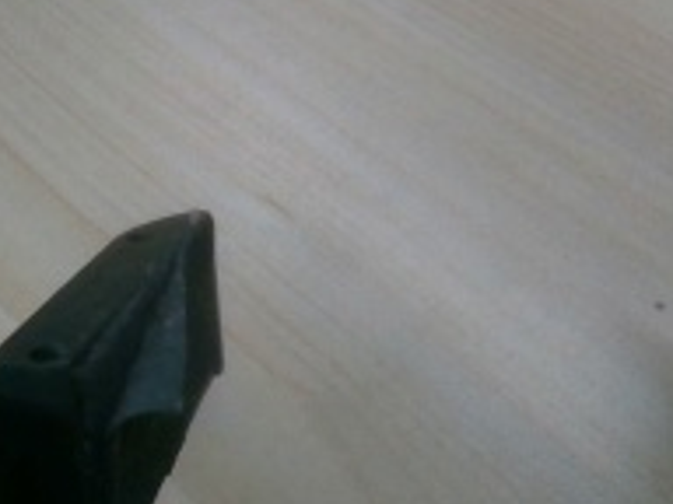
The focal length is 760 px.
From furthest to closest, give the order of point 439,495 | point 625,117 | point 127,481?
point 625,117, point 439,495, point 127,481

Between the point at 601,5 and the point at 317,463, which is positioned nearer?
the point at 317,463

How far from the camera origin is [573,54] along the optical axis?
144mm

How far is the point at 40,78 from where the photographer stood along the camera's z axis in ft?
0.514

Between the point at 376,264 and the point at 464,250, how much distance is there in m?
0.015

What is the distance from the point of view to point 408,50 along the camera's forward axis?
149 millimetres

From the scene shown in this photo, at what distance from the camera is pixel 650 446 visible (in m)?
0.115

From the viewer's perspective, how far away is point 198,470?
4.82 inches

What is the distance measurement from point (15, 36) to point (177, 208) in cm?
5.6

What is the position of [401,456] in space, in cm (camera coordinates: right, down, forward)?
(1.0, 3.1, 11.9)

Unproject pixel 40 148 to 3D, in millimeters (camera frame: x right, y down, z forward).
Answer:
(-55, -20, 150)

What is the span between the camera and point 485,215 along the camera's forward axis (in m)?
0.133

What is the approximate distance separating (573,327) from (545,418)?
1.6 cm

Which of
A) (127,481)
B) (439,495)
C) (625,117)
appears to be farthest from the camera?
(625,117)

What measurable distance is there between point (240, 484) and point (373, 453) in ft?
0.068

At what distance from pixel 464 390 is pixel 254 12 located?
8.8 cm

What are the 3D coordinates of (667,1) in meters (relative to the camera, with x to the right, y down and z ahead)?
(0.068, -0.051, 0.146)

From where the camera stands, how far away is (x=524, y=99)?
141 millimetres

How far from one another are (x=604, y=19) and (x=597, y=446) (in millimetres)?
84

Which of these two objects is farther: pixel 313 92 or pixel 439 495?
pixel 313 92

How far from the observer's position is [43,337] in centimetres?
7.0

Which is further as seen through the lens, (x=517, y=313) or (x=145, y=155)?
(x=145, y=155)

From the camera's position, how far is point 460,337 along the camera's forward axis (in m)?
0.125
